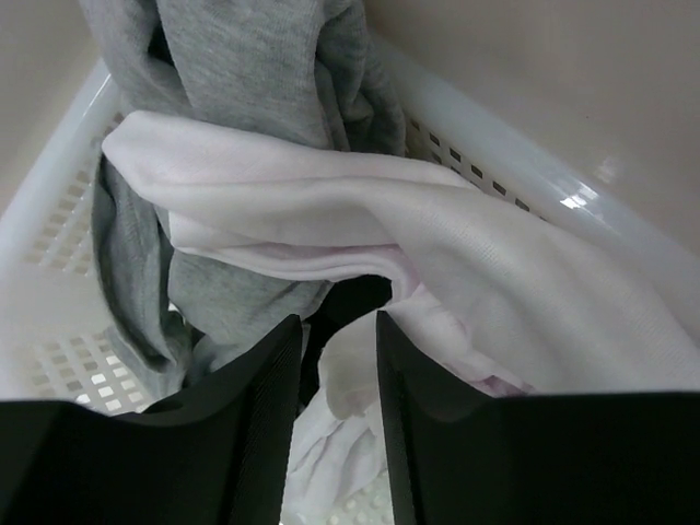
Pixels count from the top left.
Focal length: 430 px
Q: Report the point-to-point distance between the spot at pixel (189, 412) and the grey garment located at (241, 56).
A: approximately 8.5 cm
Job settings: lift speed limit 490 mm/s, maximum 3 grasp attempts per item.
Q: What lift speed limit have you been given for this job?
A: My lift speed limit is 490 mm/s.
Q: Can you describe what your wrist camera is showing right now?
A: I'm looking down into a white plastic basket with small holes in its sides, holding some crumpled fabric. There is grey cloth towards the top and left, and white or pale pink cloth across the middle and right. My two dark gripper fingers reach in from the bottom of the view.
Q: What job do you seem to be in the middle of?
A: Picking laundry from a basket.
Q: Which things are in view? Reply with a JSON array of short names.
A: ["grey cloth", "white or pale pink cloth", "white perforated basket", "black gripper fingers"]
